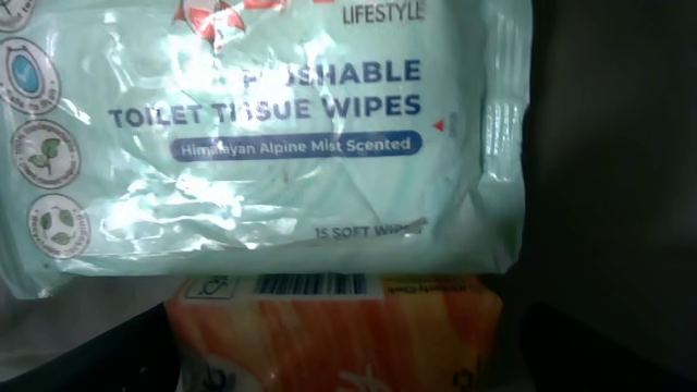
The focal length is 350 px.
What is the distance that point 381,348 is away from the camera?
77 millimetres

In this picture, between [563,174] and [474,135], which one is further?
[563,174]

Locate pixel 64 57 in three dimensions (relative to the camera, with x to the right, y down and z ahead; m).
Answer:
(-0.056, -0.027, 0.069)

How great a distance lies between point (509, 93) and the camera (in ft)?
0.242

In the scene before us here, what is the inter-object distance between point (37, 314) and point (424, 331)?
11.7 centimetres

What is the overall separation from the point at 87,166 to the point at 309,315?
57 millimetres

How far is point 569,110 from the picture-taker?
9.0 cm

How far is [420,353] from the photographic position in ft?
0.252

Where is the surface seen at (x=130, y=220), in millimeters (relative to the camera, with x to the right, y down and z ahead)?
(-48, 5, 77)

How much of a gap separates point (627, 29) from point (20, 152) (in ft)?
0.462

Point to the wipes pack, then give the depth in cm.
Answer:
(273, 143), 7.1 cm

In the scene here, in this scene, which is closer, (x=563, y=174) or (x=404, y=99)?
(x=404, y=99)

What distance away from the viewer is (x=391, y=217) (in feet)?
0.241

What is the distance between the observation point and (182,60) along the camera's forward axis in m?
0.068

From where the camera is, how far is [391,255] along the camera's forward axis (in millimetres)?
77

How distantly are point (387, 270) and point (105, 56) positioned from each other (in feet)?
0.237

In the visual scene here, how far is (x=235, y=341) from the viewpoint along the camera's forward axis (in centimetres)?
7.7
